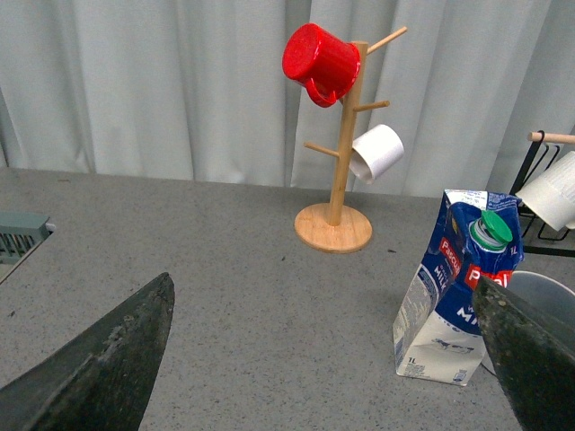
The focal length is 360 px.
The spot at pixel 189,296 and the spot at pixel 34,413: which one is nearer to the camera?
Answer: The spot at pixel 34,413
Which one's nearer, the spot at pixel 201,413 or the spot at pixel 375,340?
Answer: The spot at pixel 201,413
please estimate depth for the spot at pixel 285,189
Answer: About 28.1 inches
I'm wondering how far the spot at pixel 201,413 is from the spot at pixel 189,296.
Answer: About 6.2 inches
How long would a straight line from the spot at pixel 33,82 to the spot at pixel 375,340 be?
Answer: About 27.9 inches
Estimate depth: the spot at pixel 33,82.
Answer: About 24.9 inches
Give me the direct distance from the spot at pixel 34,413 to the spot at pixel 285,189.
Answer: About 26.2 inches
